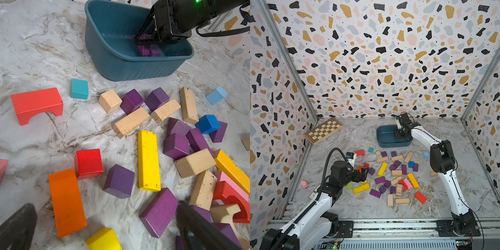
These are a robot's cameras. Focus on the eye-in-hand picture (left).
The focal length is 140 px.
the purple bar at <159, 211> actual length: 5.8 cm
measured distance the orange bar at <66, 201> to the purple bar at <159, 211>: 12.3 cm
